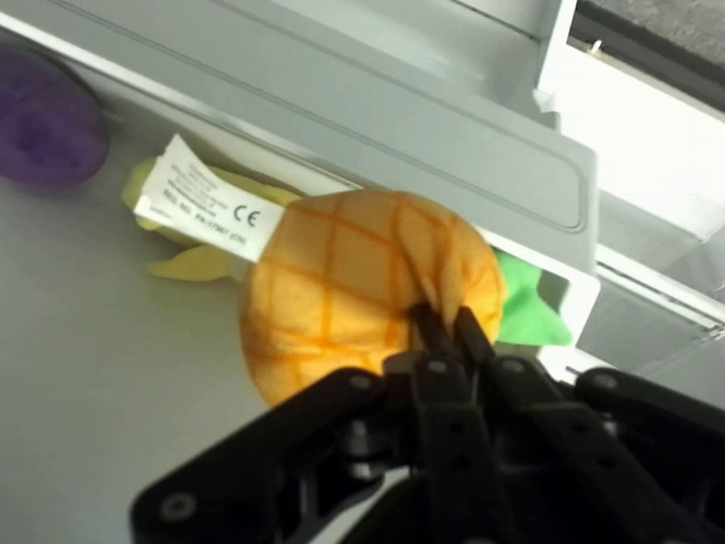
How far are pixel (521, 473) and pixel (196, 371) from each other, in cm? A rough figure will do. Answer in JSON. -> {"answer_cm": 24}
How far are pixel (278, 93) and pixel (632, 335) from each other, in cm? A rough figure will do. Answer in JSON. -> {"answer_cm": 90}
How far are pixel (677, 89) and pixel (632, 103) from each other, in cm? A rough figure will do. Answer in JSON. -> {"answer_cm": 8}
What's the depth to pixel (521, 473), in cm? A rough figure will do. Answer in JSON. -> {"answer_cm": 10}
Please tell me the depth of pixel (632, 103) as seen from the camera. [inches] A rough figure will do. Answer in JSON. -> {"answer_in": 37}
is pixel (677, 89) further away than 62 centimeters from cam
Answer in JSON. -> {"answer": true}
